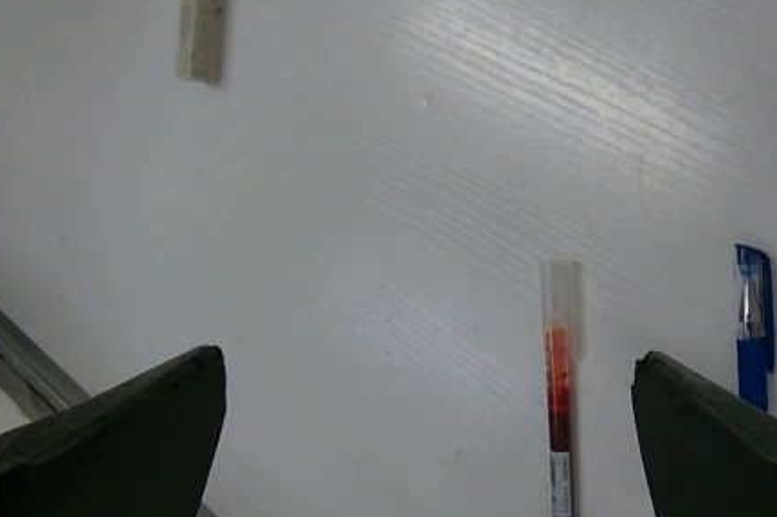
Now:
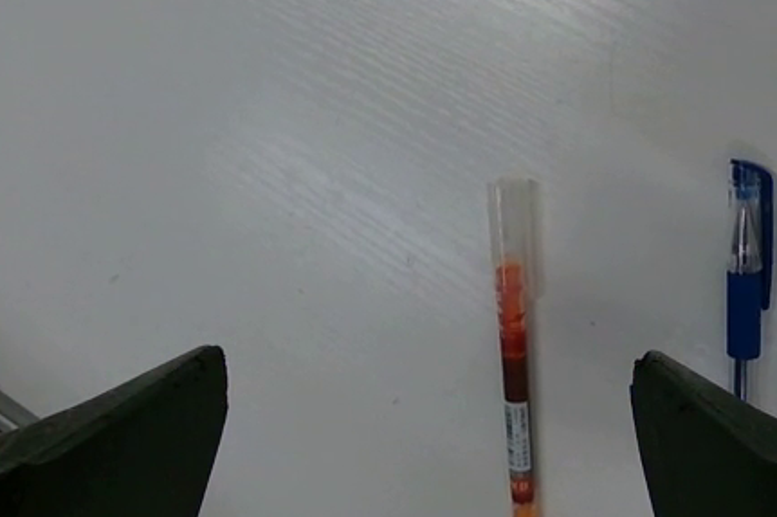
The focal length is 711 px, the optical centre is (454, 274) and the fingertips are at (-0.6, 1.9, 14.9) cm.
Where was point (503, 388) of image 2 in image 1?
[549, 439]
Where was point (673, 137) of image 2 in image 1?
[689, 227]
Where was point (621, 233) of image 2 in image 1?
[648, 306]
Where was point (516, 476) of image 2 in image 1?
out of view
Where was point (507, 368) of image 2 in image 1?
[552, 420]
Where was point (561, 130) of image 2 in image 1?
[600, 221]
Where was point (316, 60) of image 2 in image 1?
[413, 167]
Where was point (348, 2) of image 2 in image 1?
[441, 124]
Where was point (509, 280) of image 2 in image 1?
[555, 342]
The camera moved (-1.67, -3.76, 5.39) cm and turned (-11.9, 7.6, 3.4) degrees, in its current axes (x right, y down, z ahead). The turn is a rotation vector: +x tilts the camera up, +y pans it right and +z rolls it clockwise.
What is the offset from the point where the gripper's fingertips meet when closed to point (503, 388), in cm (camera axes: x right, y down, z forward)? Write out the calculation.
In image 1: (549, 439)
Lens distortion: small
With the camera's turn undone = (549, 439) rotated by (11.9, -7.6, -3.4) degrees = (458, 285)
Shift in y = 285 - 388 = -103 px
Pixels from centre = 285 - 274 = 11 px
Depth = (focal length * move down - pixels from centre * move ahead) / shift = (711 * (-3.76) - 11 * 5.39) / (-103) = (-2673.36 - 59.29) / (-103) = -2732.65 / (-103) = 26.5 cm
Right of the camera = (x - centre x) * depth / focal length = (503 - 454) * 26.5 / 711 = 1.8 cm
Down from the camera = (y - centre y) * depth / focal length = (388 - 274) * 26.5 / 711 = 4.2 cm
Offset = (right, down, depth) - fingertips = (1.8, 4.2, 26.5) - (-0.6, 1.9, 14.9) = (2.4, 2.3, 11.6) cm
Between the fingers? no
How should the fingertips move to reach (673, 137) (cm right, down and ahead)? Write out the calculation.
In image 1: (689, 227)
Lens distortion: small
With the camera's turn undone = (689, 227) rotated by (11.9, -7.6, -3.4) degrees = (587, 67)
Shift in x = 587 - 673 = -86 px
Pixels from centre = 587 - 454 = 133 px
Depth = (focal length * move right - pixels from centre * move ahead) / shift = (711 * (-1.67) - 133 * 5.39) / (-86) = (-1187.37 - 716.87) / (-86) = -1904.24 / (-86) = 22.1 cm
Right of the camera = (x - centre x) * depth / focal length = (673 - 454) * 22.1 / 711 = 6.8 cm
Down from the camera = (y - centre y) * depth / focal length = (137 - 274) * 22.1 / 711 = -4.3 cm
Offset = (right, down, depth) - fingertips = (6.8, -4.3, 22.1) - (-0.6, 1.9, 14.9) = (7.4, -6.2, 7.2) cm
Between the fingers? no
